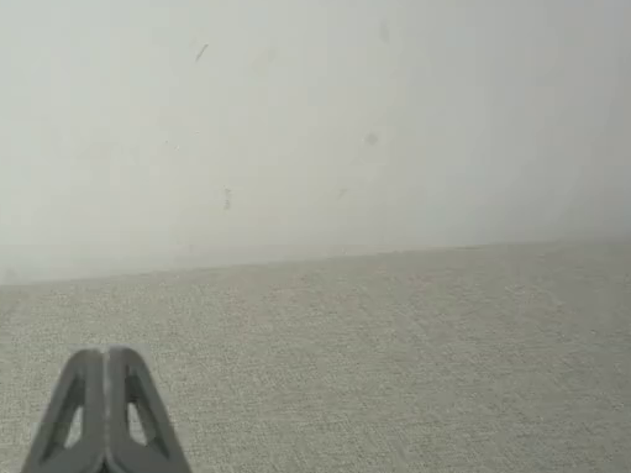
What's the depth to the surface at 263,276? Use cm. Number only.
43.4

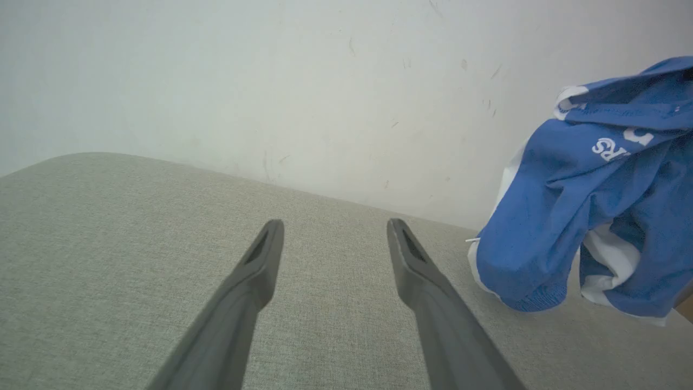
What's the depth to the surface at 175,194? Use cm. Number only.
33.4

